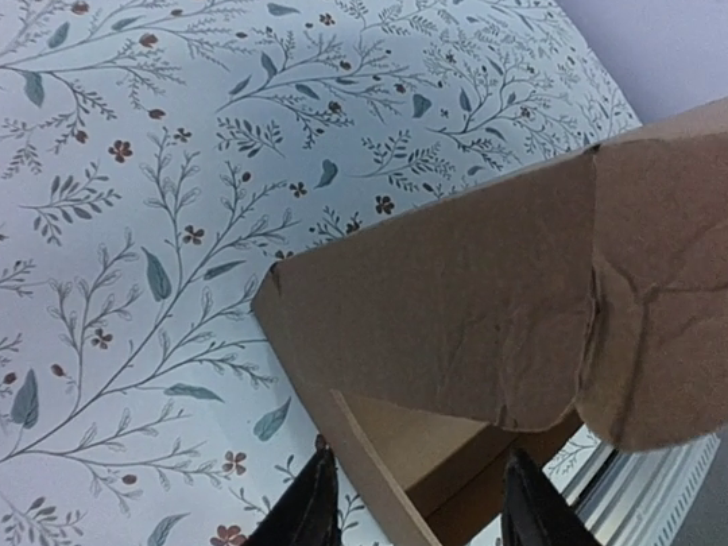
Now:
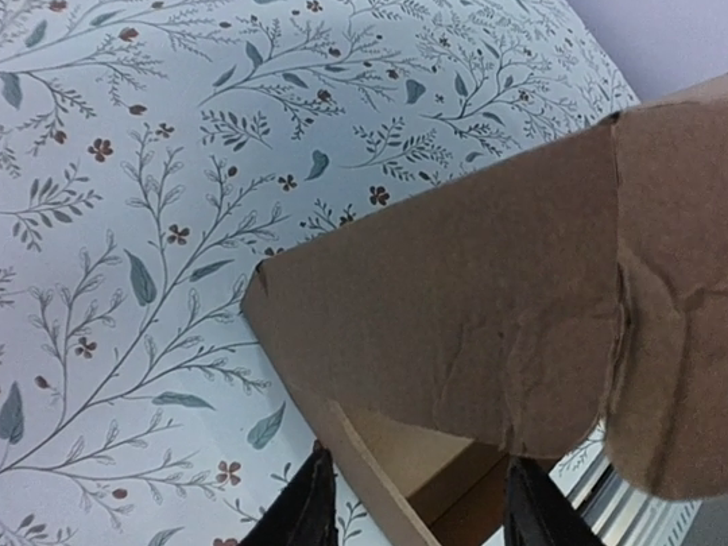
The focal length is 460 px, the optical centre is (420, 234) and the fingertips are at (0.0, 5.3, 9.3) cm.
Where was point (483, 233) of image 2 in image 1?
[483, 241]
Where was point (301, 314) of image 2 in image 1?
[314, 312]
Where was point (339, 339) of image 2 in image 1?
[350, 333]
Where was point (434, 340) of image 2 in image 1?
[439, 333]
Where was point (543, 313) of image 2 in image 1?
[534, 309]
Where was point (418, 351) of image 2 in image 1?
[424, 343]
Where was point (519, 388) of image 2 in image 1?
[512, 373]
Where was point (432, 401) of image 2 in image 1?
[435, 387]
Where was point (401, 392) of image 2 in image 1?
[407, 381]
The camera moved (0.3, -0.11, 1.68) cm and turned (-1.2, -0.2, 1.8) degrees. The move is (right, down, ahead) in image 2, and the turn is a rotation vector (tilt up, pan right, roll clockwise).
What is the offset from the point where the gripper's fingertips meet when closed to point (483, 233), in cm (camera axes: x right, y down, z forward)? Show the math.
Same point in image 1: (483, 241)
Lens distortion: small
With the camera's turn undone = (483, 241) rotated by (1.2, 0.2, -1.8) degrees = (485, 229)
Shift in y = 229 − 233 = -4 px, too small to triangulate
Depth ≈ 8.9 cm
Right of the camera = (x − centre x) × depth / focal length = (483 − 420) × 8.9 / 460 = 1.2 cm
Down from the camera = (y − centre y) × depth / focal length = (233 − 234) × 8.9 / 460 = 0.0 cm
Offset = (right, down, depth) − fingertips = (1.2, 0.0, 8.9) − (0.0, 5.3, 9.3) = (1.2, -5.3, -0.4) cm
Is that point where the fingertips would close? no
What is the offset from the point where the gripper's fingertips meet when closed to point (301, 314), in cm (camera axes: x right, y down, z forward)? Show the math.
Same point in image 1: (314, 312)
Lens distortion: too large to triangulate
Depth ≈ 17.7 cm
Right of the camera ≈ -4.7 cm
Down from the camera ≈ 3.2 cm
Offset = (right, down, depth) − fingertips = (-4.7, 3.2, 17.7) − (0.0, 5.3, 9.3) = (-4.7, -2.1, 8.4) cm
Is that point where the fingertips would close? no
